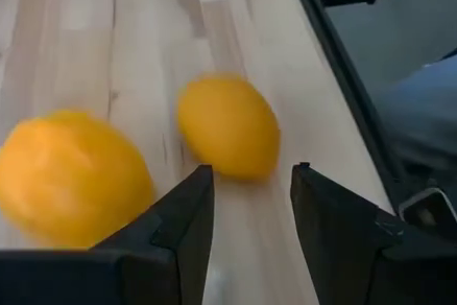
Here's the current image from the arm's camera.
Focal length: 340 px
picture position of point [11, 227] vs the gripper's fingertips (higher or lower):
Lower
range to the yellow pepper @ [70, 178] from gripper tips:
9.9 cm
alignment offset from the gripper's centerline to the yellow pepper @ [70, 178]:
Left by 8.4 cm / down by 2.6 cm
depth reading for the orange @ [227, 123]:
20.7 cm
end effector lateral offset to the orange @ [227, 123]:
Left by 0.8 cm
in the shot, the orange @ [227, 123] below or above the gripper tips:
Above
